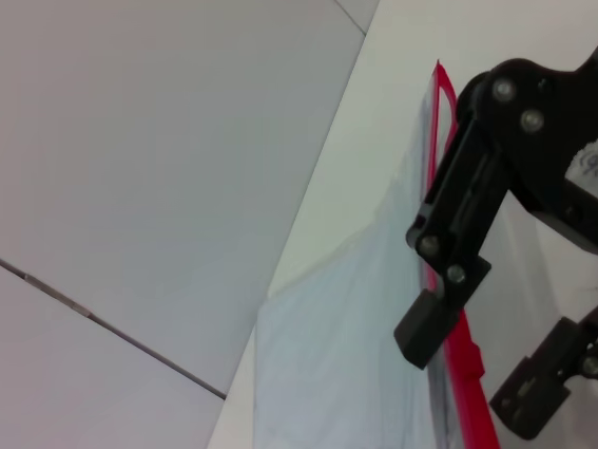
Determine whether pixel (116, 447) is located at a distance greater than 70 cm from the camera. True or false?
false

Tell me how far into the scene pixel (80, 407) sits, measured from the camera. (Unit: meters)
Estimated at 0.384 m.

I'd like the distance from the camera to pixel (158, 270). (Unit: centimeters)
Approximately 43.4 cm.

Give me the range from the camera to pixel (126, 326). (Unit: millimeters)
Maybe 411 mm.

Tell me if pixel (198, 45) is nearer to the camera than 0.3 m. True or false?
false

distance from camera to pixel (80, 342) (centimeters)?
38.8 cm from the camera.

